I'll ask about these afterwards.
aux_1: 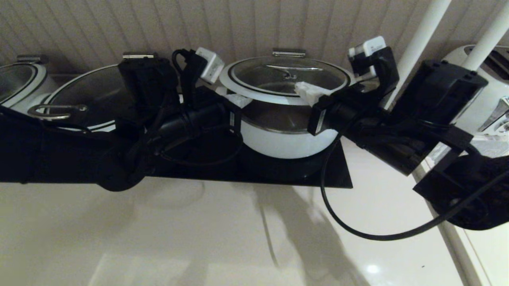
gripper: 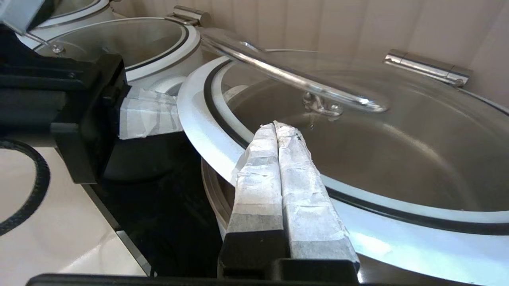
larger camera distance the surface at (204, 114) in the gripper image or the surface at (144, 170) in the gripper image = surface at (144, 170) in the gripper image
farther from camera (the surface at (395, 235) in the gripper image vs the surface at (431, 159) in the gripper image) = surface at (431, 159) in the gripper image
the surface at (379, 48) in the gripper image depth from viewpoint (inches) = 15.9
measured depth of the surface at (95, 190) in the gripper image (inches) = 14.6
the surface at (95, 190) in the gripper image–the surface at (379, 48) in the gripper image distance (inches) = 19.1
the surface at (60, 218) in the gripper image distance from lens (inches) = 13.3
